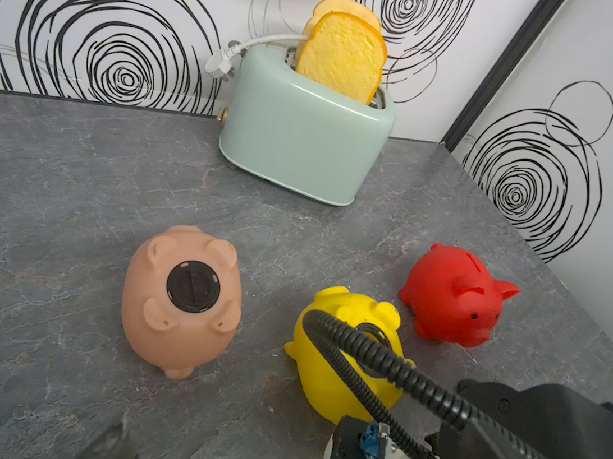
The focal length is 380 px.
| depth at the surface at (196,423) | 0.334 metres. |
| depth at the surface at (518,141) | 0.852 metres. |
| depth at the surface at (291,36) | 0.485 metres. |
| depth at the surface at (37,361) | 0.316 metres. |
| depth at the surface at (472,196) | 0.821 metres. |
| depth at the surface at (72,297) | 0.361 metres. |
